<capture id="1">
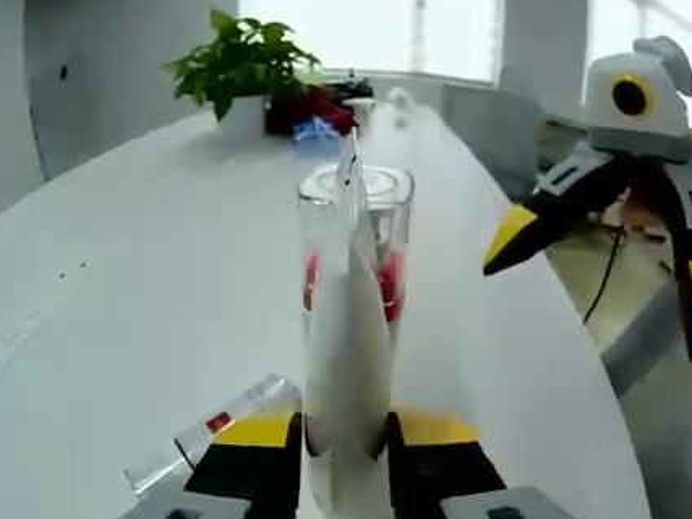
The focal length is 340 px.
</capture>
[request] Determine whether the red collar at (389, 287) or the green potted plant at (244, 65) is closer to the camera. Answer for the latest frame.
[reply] The red collar
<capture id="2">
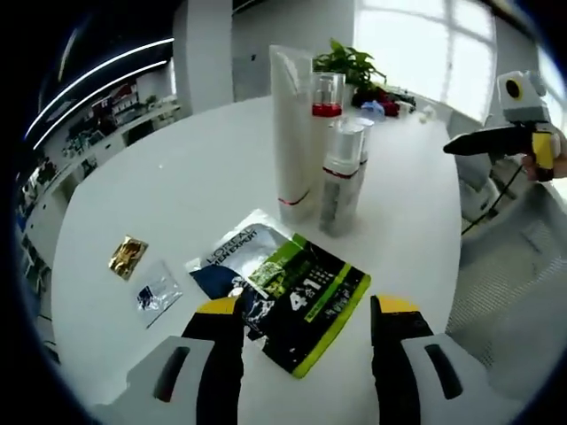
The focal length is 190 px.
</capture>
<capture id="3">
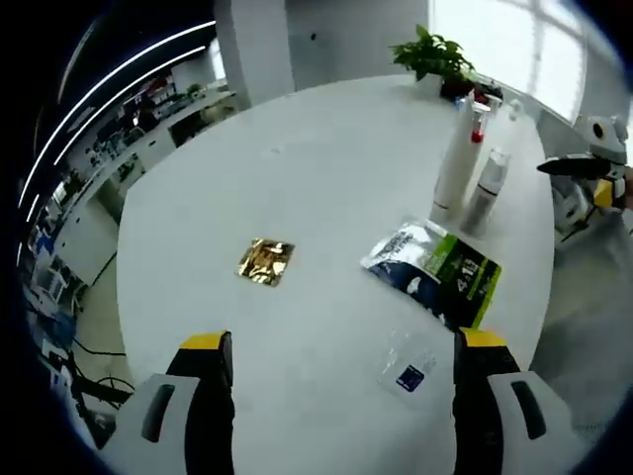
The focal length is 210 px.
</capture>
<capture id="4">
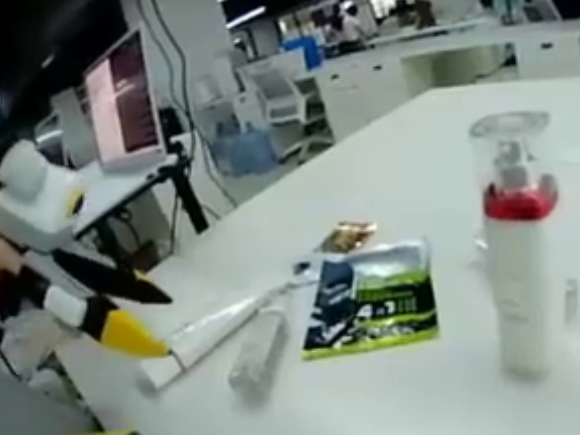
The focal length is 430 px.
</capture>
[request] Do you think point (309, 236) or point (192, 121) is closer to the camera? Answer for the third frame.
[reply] Point (309, 236)
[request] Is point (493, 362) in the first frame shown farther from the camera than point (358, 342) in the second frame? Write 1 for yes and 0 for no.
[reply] 1
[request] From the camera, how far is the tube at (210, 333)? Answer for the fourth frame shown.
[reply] 0.395 m
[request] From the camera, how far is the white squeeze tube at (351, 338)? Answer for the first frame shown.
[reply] 0.075 m
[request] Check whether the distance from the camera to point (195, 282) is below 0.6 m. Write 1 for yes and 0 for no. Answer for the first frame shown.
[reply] 1
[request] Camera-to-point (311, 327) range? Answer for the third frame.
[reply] 0.205 m
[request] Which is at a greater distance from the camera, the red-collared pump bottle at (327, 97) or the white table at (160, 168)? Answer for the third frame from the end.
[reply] The white table
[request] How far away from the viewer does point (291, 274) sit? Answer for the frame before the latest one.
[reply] 0.245 m
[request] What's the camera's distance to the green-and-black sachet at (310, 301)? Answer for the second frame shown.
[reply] 0.155 m
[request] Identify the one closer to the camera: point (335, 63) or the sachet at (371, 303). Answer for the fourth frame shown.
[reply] The sachet at (371, 303)
